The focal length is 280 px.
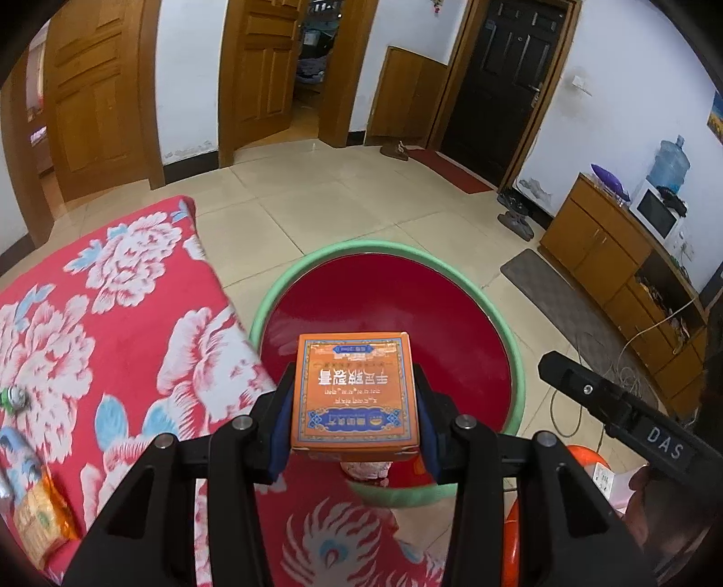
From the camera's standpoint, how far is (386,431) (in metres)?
0.087

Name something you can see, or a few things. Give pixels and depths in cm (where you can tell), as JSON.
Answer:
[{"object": "green bottle cap", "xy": [14, 400]}, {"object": "red floral cloth", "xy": [113, 316]}, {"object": "orange snack packet", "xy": [41, 515]}, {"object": "orange box", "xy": [356, 393], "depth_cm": 9.4}]

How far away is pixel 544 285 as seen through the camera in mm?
1247

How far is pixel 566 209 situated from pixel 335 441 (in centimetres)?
173.7

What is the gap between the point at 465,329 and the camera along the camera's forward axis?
0.292 m

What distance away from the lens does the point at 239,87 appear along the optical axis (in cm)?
128.8

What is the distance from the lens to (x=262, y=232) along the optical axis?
1.097m

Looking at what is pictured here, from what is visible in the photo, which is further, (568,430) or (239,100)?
(239,100)

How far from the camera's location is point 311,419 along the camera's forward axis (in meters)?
0.089

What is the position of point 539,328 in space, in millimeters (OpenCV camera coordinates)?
(798, 132, 1029)

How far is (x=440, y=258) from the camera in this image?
1.203 metres

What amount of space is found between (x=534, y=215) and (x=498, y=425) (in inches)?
85.69

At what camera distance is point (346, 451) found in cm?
8.4

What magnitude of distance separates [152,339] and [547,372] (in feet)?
0.849

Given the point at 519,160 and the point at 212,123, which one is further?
the point at 519,160

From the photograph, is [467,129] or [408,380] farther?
[467,129]

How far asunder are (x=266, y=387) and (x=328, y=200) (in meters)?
1.313

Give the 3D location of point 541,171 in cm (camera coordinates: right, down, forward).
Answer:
(139.4, -97.1, 160.9)
